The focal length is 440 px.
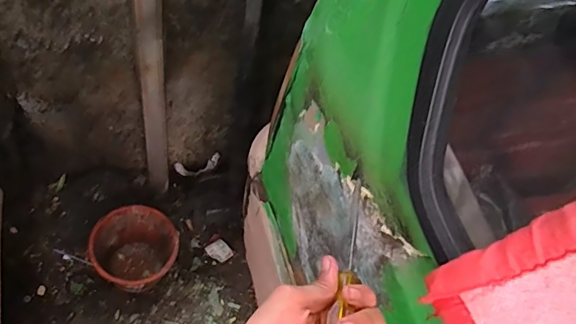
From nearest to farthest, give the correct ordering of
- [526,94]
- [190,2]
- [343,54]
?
1. [343,54]
2. [526,94]
3. [190,2]

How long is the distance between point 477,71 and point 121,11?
0.869 m

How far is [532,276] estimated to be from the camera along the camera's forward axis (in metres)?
0.316

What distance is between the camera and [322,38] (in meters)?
0.519

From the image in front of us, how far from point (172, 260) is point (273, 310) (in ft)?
3.689

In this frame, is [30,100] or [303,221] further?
[30,100]

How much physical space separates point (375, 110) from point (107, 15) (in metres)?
0.952

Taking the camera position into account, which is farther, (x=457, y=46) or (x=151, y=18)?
(x=151, y=18)

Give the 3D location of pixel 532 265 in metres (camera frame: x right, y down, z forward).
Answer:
(0.152, 0.066, 0.316)

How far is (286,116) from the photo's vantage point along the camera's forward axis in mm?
652

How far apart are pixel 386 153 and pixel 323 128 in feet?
0.352

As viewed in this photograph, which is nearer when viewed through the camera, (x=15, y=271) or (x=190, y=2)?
(x=190, y=2)

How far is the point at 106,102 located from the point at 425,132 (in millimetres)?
1185

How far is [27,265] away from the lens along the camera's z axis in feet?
4.530

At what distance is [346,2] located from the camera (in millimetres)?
479

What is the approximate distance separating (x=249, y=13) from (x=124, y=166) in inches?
31.43

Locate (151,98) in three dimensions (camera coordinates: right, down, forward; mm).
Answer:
(-419, -194, 1288)

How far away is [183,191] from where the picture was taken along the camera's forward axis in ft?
5.360

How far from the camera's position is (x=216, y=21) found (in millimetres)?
1263

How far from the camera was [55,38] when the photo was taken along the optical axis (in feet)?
3.639

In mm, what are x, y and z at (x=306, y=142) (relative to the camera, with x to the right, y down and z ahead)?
(19, -26, 582)

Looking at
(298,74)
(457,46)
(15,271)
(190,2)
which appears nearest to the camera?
(457,46)

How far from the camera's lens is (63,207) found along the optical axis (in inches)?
57.97
